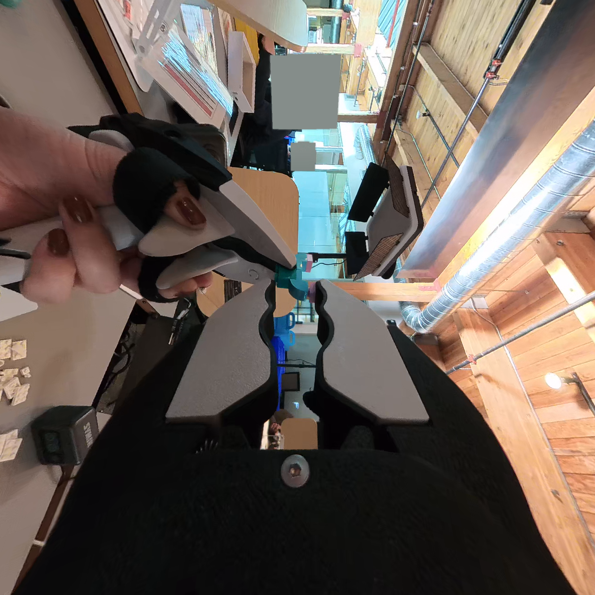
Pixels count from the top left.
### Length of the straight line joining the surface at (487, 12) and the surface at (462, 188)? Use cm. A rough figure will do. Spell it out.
three hundred twelve centimetres

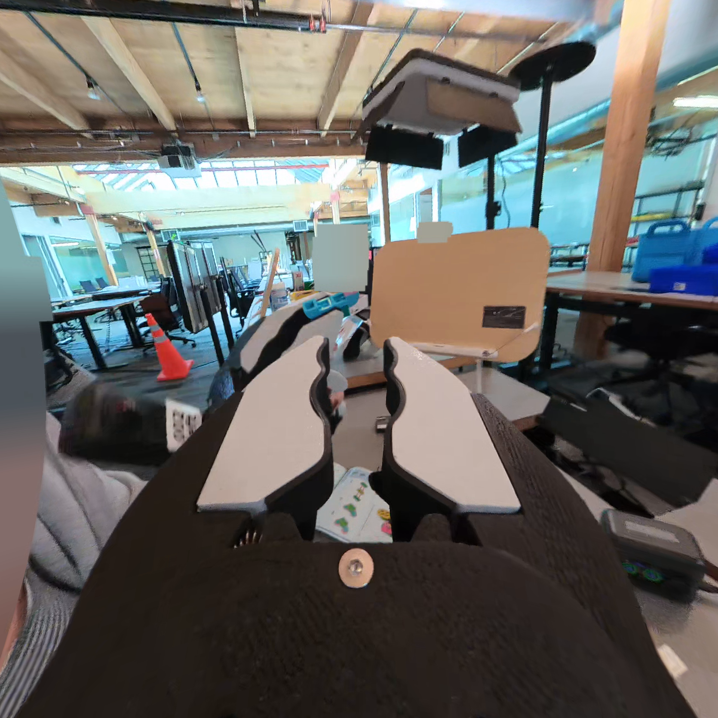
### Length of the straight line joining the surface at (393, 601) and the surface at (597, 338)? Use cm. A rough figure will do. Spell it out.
three hundred nine centimetres

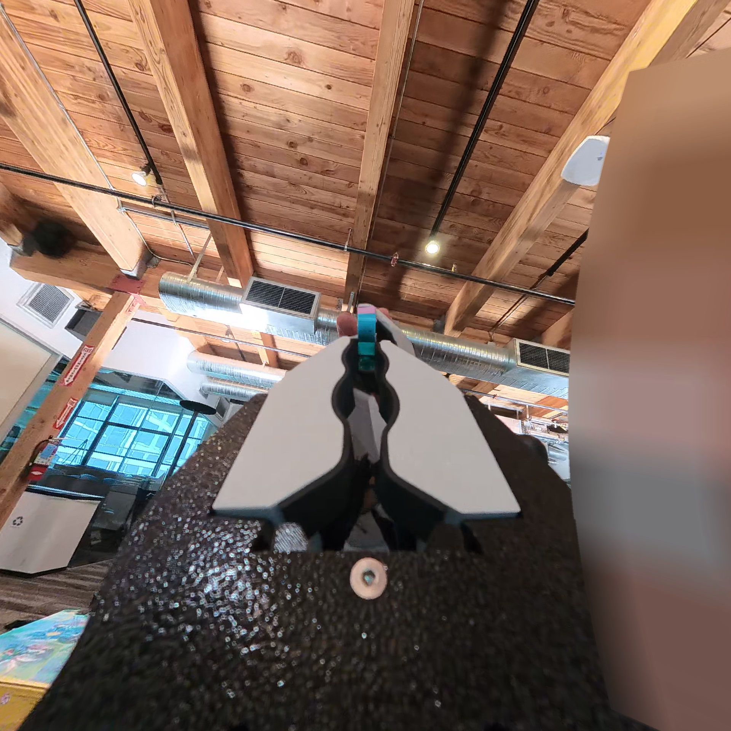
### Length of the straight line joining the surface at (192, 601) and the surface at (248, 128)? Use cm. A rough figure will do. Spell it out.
two hundred ninety-seven centimetres

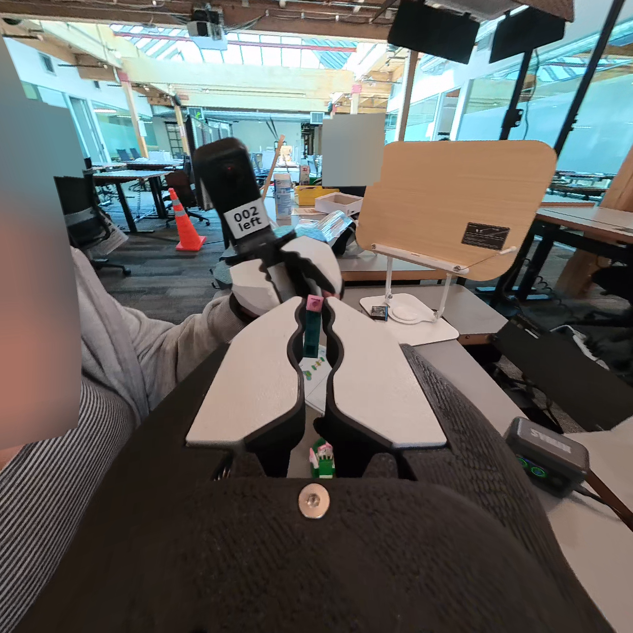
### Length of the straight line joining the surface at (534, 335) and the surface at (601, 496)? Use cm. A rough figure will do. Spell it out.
twenty-nine centimetres

